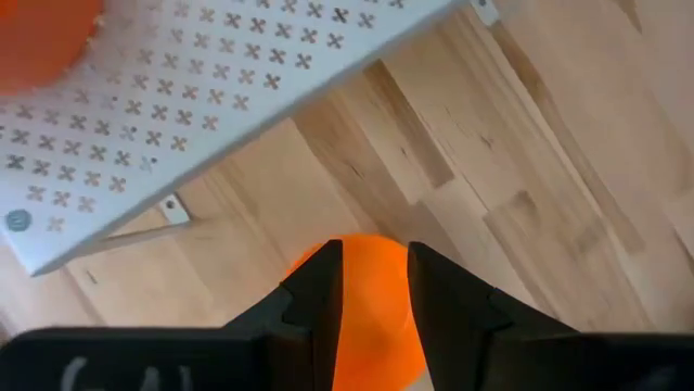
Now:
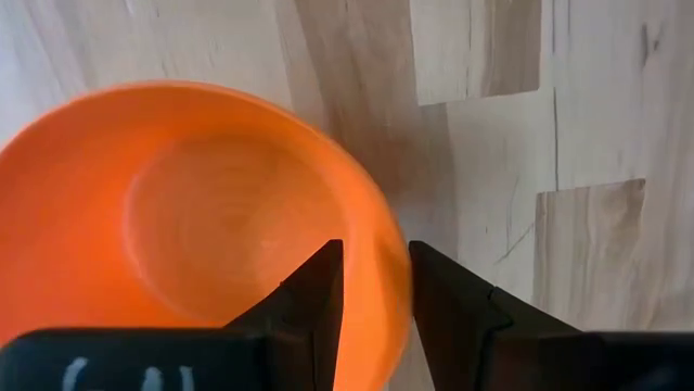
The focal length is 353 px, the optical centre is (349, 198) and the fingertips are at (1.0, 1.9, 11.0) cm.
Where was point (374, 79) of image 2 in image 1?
[386, 201]
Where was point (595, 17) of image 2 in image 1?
[460, 141]
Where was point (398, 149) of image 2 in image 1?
[412, 227]
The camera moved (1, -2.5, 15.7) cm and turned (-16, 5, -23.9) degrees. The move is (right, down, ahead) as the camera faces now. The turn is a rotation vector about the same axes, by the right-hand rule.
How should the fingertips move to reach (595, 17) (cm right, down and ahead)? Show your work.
Match in image 1: (460, 141)
Lens distortion: small
With the camera's turn undone = (460, 141) rotated by (16, -5, 23.9) degrees = (469, 86)
Parallax in x = 469 - 595 = -126 px
Pixels from centre = 469 - 349 = 120 px
Depth = (focal length * move right - pixels from centre * move ahead) / parallax = (353 * 1 - 120 * 15.7) / (-126) = (353 - 1884) / (-126) = -1531 / (-126) = 12.2 cm
Right of the camera: about 8.7 cm
Down from the camera: about -6.4 cm
From the fingertips = (right, down, depth) - fingertips = (8.7, -6.4, 12.2) - (1.0, 1.9, 11.0) = (7.7, -8.3, 1.2) cm
Between the fingers? no
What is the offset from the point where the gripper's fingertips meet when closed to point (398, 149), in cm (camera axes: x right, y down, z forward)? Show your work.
Match in image 1: (412, 227)
Lens distortion: small, but the parallax is too slight for a reliable depth
Estimated depth: about 13.0 cm
Right of the camera = (x - centre x) * depth / focal length = (398 - 349) * 13.0 / 353 = 1.8 cm
Down from the camera = (y - centre y) * depth / focal length = (149 - 198) * 13.0 / 353 = -1.8 cm
From the fingertips = (right, down, depth) - fingertips = (1.8, -1.8, 13.0) - (1.0, 1.9, 11.0) = (0.8, -3.7, 2.0) cm
Between the fingers? no
